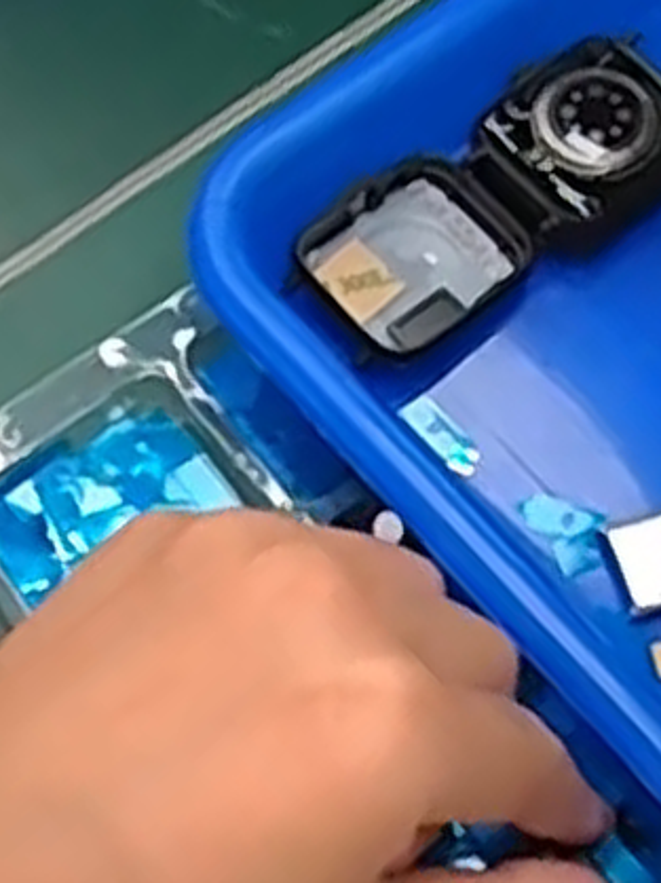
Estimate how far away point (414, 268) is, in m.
0.299
